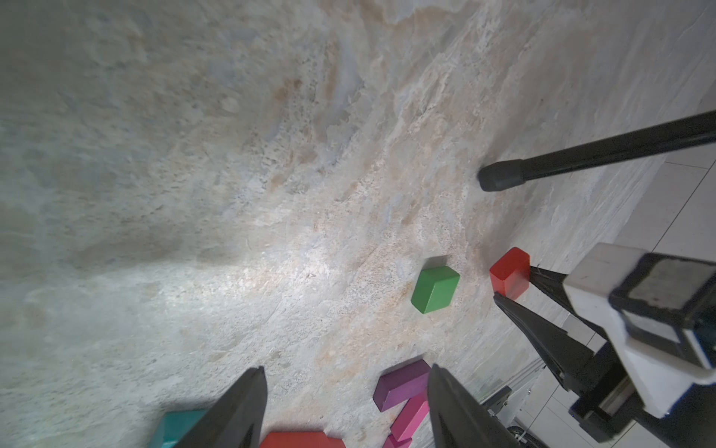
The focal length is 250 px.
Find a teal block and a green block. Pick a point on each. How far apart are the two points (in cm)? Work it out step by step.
Teal block: pixel (177, 422), depth ~ 12.8 cm
Green block: pixel (438, 280), depth ~ 18.5 cm
Gap across the image ~ 16.5 cm
Depth gap = 18.5 - 12.8 = 5.7 cm
Distance = sqrt(gap across the image**2 + depth gap**2) = sqrt(16.5**2 + 5.7**2) = 17.5 cm
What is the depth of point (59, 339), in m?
0.093
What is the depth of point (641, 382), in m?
0.147
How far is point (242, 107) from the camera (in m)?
0.092
